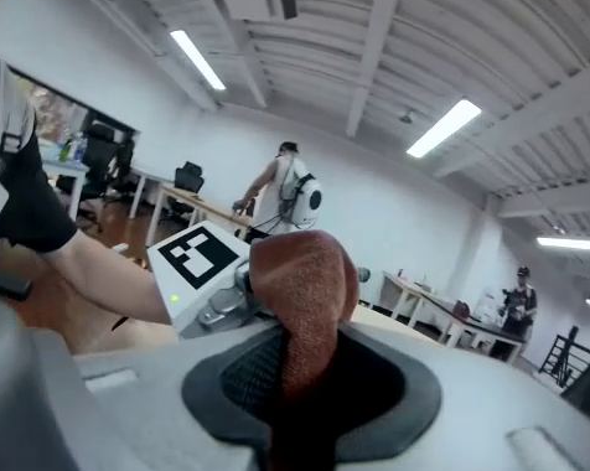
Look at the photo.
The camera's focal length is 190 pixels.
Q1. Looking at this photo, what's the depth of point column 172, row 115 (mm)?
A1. 3451 millimeters

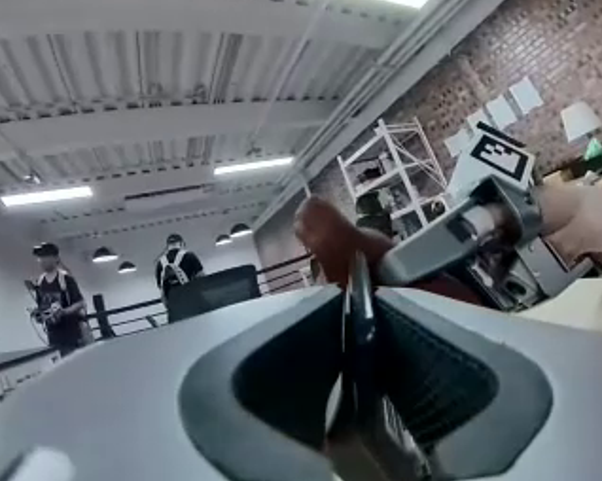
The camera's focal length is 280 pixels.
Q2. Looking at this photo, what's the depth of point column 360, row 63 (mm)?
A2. 3192 millimeters

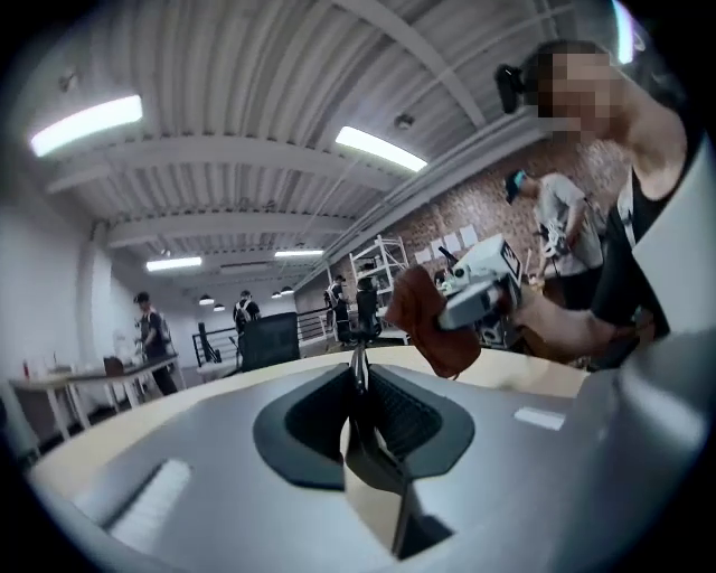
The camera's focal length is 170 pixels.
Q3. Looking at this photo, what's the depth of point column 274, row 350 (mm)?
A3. 1115 millimeters

